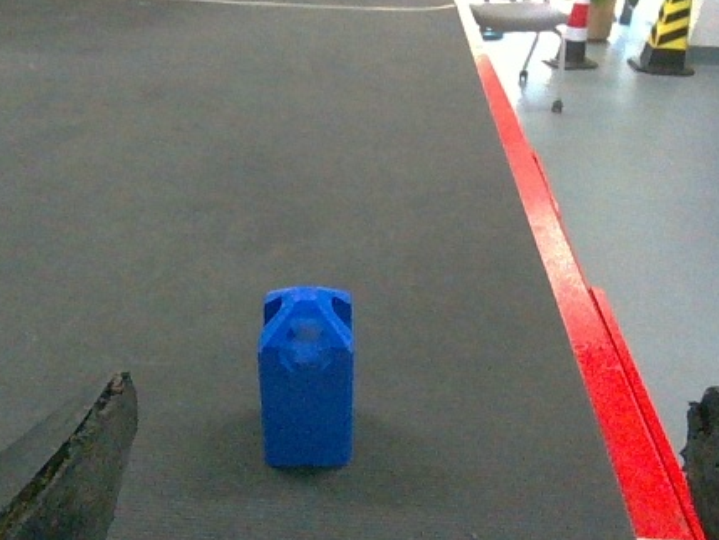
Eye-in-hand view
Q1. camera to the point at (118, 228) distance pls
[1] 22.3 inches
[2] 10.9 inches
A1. 1

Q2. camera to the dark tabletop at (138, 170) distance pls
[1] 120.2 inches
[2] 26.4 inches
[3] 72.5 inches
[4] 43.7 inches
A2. 2

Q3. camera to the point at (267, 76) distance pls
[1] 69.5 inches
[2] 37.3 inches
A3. 2

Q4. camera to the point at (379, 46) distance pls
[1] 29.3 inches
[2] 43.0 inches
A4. 2

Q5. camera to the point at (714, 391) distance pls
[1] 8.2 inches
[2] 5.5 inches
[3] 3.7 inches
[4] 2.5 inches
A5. 3

